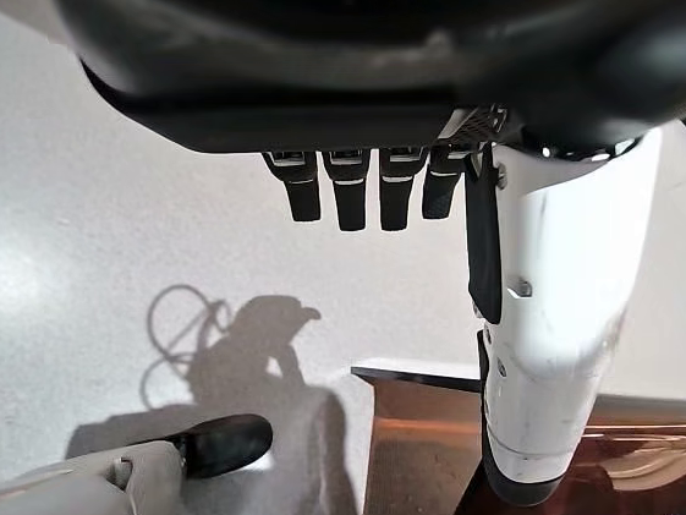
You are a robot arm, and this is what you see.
<question>What's the distance from my viewpoint to the brown box at <422, 454>?</question>
<answer>61.0 cm.</answer>
<question>What's the range from the camera to point <328, 281>?</question>
<answer>68.3 cm.</answer>
<question>between point <665, 163> and point <203, 184> which is further from camera</question>
<answer>Point <665, 163>.</answer>
<question>From the camera, how far is point <251, 394>?</question>
<answer>57.9 cm.</answer>
<question>Could you estimate how far point <166, 154> is from the camera?</question>
<answer>69.0 cm.</answer>
<question>I want to know how far point <135, 302> is from the camera.</question>
<answer>58.5 cm.</answer>
<question>Please report the distance between the lens and point <652, 303>.</question>
<answer>88.8 cm.</answer>
